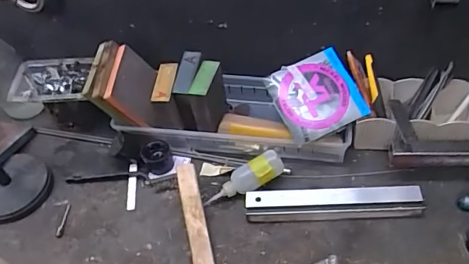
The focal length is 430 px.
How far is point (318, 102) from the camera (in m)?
0.584
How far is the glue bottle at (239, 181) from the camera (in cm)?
59.0
